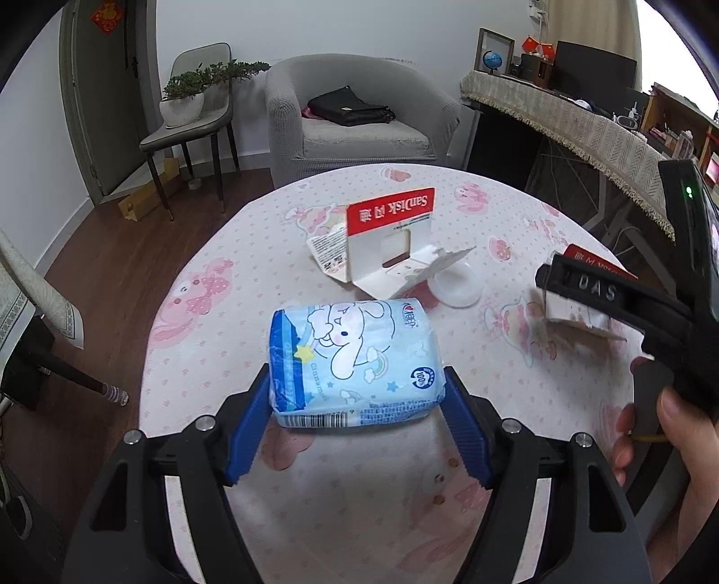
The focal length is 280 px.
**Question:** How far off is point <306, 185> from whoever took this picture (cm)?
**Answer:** 26.3 cm

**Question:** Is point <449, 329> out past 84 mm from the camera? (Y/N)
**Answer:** Y

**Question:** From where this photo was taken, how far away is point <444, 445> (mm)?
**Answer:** 116 mm

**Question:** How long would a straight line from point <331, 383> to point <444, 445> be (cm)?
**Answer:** 6.5 cm

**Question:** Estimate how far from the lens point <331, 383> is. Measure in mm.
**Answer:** 109 mm

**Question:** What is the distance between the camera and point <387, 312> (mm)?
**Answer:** 129 mm

